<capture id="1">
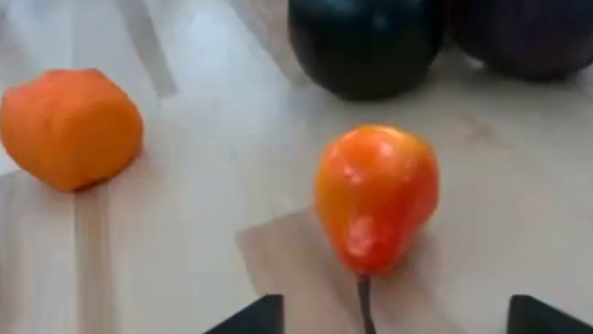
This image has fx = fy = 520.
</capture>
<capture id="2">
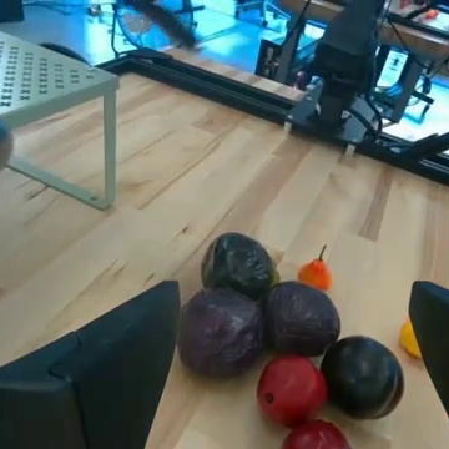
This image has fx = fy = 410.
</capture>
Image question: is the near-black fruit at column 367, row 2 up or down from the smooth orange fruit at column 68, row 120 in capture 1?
up
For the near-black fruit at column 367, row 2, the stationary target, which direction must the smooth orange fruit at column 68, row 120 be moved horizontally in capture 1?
right
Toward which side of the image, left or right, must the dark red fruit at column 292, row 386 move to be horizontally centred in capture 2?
left
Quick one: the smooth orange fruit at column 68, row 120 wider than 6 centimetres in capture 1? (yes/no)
No.
